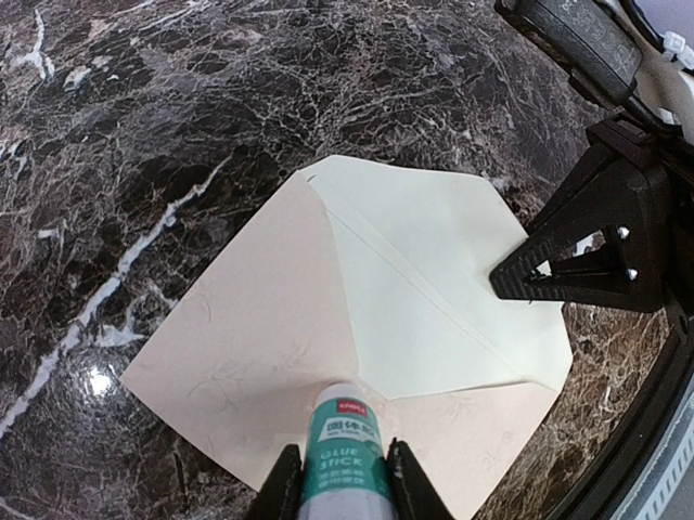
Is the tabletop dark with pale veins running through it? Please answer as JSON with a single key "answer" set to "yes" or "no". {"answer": "yes"}
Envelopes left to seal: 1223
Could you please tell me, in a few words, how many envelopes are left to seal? 1223 envelopes
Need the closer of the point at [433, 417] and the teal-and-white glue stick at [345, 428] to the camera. the teal-and-white glue stick at [345, 428]
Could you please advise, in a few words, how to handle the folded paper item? Gently, without creasing or tearing it.
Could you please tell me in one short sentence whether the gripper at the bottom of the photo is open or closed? The gripper is closed around an object.
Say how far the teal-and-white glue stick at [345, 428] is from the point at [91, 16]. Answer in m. around 0.237 m
